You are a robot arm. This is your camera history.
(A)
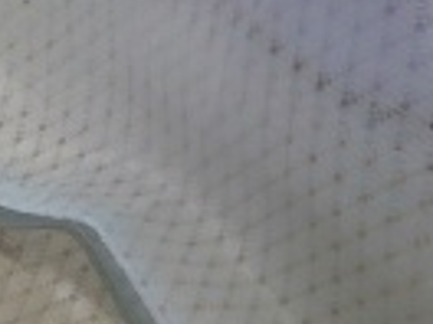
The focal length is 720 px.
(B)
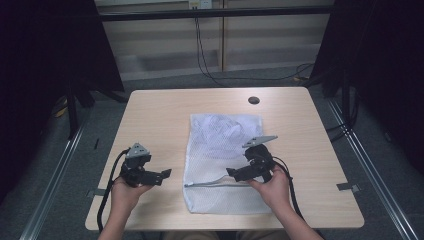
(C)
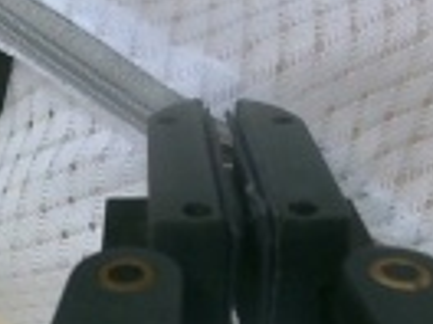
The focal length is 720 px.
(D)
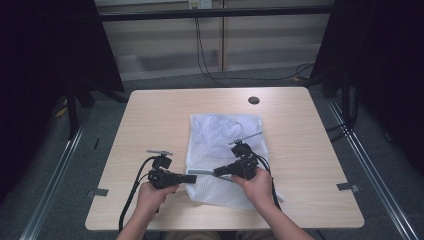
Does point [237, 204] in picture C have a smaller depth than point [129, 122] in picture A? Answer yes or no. Yes.
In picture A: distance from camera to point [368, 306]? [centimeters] Around 15.7 cm.
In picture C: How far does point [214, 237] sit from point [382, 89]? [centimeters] Around 8.4 cm.
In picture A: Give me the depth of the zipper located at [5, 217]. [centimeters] Around 17.3 cm.
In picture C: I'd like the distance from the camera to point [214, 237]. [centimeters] Around 7.7 cm.
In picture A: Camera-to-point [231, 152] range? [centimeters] Around 17.4 cm.
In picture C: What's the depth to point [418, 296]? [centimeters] Around 6.8 cm.
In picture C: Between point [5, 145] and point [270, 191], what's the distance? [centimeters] Around 8.7 cm.
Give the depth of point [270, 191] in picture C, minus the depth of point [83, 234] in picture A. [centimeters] -7.8 cm.
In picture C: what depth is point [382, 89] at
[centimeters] Around 15.0 cm.
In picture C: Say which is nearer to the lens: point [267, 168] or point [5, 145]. Point [267, 168].
